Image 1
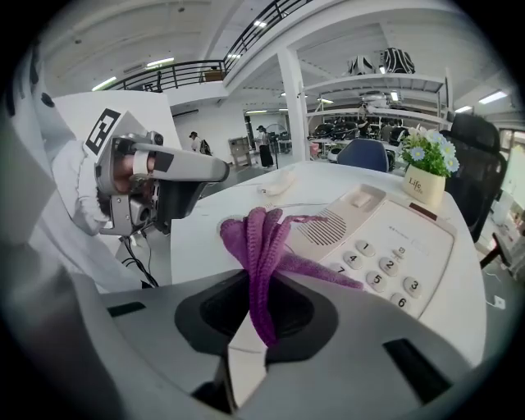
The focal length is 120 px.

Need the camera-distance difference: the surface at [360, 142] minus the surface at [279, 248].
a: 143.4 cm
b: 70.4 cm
b
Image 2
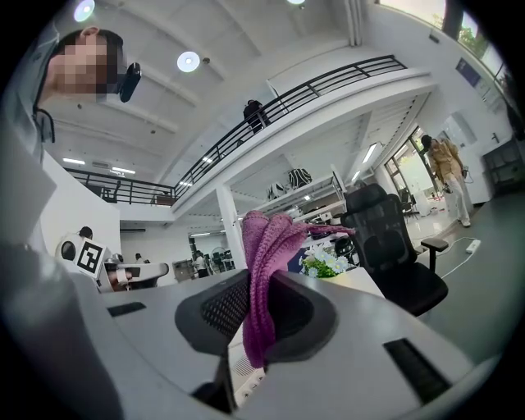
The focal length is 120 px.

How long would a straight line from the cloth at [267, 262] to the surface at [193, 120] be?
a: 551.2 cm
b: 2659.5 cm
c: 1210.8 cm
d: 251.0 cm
a
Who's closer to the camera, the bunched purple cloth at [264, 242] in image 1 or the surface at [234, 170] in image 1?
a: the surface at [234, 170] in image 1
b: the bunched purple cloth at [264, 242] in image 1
b
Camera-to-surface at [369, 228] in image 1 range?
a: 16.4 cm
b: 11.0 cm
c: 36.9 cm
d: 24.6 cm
b
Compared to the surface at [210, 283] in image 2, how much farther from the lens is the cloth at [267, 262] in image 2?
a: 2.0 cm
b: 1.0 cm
a
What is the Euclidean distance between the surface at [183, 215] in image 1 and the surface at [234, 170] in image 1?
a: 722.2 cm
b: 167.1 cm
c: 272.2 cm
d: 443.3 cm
d
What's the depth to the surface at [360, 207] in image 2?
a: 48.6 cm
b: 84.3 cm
b
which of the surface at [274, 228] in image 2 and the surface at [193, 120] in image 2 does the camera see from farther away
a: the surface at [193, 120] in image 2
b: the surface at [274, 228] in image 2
a
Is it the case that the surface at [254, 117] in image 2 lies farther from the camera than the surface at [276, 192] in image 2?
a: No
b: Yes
b
